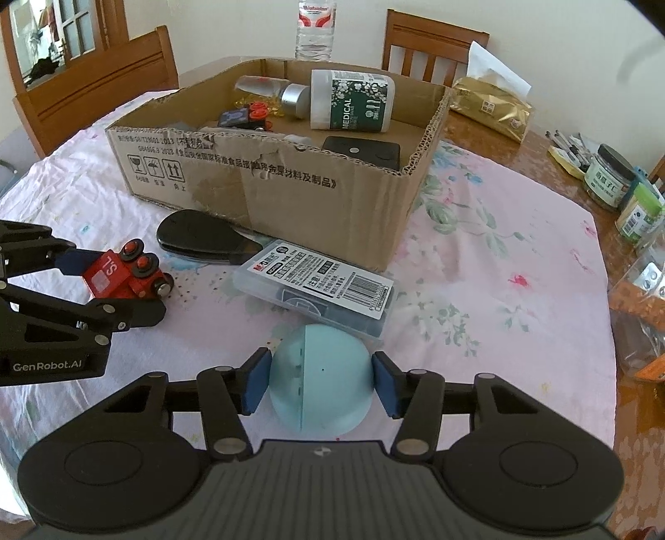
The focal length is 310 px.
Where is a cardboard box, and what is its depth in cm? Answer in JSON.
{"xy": [347, 209], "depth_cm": 16.4}
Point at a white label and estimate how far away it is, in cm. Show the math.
Location: (361, 291)
Endpoints: (265, 255), (386, 300)
Size in the image = sqrt((386 - 265)^2 + (300 - 255)^2) = 129 px
Physical size ≈ 7.5 cm
Distance = focal length * physical size / size in the image = 310 * 7.5 / 129 = 18.0 cm
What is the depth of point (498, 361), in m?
0.167
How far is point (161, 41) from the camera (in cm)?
47.1
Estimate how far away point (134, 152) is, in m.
0.200
